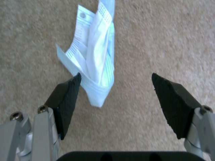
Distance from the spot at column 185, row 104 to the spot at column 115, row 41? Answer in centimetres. ~13.9 cm
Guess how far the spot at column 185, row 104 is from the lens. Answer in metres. Roughly 0.085 m.
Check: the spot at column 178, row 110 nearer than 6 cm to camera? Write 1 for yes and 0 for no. 0
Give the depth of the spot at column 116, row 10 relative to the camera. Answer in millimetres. 199 mm from the camera.
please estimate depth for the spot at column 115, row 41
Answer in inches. It's 7.8 in away.
